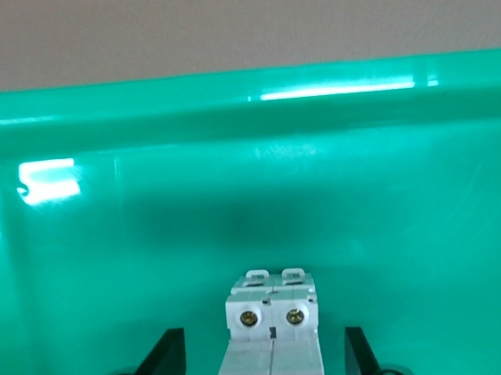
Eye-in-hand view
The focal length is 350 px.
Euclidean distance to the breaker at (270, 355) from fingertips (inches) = 1.5
